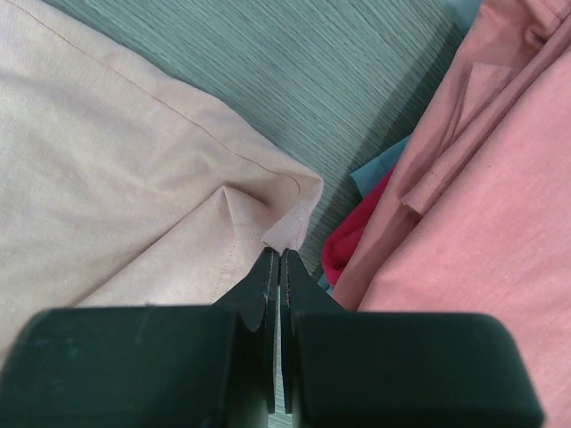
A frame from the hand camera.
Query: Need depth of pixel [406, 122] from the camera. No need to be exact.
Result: around 9 inches
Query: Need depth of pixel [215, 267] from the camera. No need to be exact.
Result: around 8 inches
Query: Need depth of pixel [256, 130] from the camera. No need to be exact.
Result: around 8 inches
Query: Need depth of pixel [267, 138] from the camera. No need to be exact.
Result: around 8 inches
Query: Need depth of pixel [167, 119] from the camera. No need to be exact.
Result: around 7 inches
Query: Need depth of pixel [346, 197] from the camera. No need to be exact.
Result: around 9 inches
